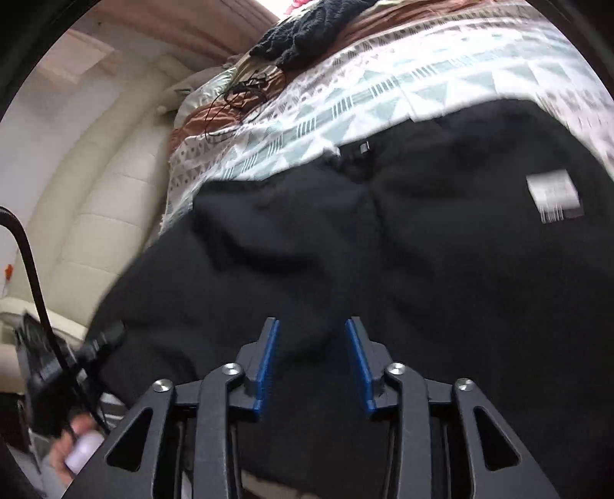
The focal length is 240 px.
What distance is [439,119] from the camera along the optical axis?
0.182 metres

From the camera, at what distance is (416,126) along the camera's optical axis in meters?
0.198

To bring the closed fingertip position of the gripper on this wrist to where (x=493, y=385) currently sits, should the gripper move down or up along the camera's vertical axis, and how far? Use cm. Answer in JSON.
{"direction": "down", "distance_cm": 3.0}

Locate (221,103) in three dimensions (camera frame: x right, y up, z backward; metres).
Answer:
(-0.339, 0.623, -0.715)

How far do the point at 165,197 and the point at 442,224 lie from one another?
1.139 meters

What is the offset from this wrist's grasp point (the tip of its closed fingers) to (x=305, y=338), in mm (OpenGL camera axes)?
(-4, -17, -37)

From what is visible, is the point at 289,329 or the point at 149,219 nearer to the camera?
the point at 289,329

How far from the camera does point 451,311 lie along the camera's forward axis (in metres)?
0.122

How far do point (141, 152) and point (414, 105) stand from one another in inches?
46.44

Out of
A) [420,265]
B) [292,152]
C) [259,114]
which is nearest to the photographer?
[420,265]

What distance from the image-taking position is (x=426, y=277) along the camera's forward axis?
0.143 m

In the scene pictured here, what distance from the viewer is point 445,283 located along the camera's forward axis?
133mm

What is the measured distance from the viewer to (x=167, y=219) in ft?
2.432

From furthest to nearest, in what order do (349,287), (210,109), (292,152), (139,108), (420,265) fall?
(139,108) > (210,109) > (292,152) > (349,287) > (420,265)

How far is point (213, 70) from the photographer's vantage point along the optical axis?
0.953 meters

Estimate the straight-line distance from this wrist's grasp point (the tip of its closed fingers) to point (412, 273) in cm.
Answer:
8.0

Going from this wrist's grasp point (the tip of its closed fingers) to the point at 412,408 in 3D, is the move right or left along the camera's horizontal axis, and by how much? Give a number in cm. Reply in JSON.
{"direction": "right", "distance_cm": 3.1}

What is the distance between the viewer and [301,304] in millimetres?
183

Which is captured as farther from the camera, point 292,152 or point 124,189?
point 124,189

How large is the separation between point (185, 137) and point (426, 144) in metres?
0.900

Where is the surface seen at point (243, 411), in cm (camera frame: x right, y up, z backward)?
(-2.2, -4.9, -6.6)

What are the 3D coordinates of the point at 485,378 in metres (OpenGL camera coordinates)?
(0.097, -0.063, -0.093)

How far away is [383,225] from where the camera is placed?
0.188m

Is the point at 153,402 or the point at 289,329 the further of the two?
the point at 289,329

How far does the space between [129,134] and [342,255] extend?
4.314 ft
